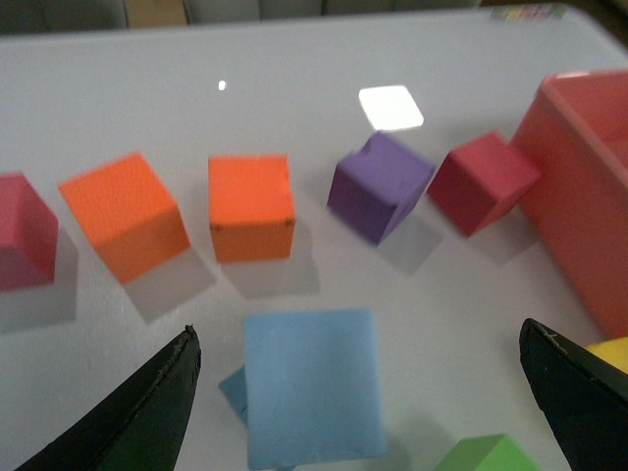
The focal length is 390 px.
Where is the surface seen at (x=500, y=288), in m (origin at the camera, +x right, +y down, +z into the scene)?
(0.161, 0.041, 0.336)

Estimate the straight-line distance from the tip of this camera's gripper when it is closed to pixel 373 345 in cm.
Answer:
7.8

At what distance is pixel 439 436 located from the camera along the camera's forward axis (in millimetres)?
266

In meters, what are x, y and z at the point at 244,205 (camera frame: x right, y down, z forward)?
(-0.048, -0.025, 0.271)

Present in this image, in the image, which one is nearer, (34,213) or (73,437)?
(73,437)

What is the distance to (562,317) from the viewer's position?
329mm

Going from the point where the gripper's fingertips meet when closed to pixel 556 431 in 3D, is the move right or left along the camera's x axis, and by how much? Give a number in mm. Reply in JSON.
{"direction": "right", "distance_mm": 46}

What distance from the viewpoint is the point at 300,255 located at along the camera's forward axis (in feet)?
1.08

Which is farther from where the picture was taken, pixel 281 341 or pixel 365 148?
pixel 365 148

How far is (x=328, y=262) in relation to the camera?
329 mm

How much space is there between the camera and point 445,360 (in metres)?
0.30

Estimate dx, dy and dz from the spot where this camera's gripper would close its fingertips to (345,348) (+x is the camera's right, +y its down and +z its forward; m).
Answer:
(0.005, 0.025, 0.069)

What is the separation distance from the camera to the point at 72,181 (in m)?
0.26

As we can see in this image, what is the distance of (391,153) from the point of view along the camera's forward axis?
316mm

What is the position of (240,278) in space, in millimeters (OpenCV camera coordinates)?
(-58, 29, 313)

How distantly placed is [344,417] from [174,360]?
0.309ft

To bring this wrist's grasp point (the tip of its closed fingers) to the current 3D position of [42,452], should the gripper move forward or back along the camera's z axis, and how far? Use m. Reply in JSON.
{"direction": "back", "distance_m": 0.039}

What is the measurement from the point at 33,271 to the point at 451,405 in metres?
0.31

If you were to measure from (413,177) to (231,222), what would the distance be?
0.14 meters

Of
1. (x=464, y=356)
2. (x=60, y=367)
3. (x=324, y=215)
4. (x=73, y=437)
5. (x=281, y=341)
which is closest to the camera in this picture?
(x=73, y=437)

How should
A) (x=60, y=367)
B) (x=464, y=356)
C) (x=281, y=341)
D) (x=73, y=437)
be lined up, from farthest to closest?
(x=464, y=356)
(x=60, y=367)
(x=281, y=341)
(x=73, y=437)

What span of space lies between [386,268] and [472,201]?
0.09m

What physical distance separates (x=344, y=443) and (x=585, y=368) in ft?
0.33

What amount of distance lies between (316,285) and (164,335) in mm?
120

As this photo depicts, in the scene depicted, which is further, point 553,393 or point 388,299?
point 388,299

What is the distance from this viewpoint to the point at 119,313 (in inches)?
11.29

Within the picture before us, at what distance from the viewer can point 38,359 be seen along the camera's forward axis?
0.26m
